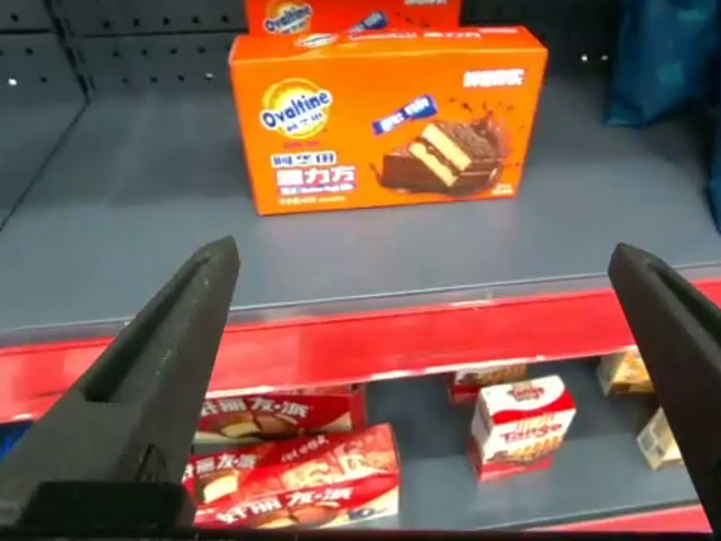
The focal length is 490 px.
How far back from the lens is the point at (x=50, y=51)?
I'd estimate 45.6 cm.

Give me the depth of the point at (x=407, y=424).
It's 64.5 cm away.

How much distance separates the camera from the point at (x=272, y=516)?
52.3 cm from the camera.

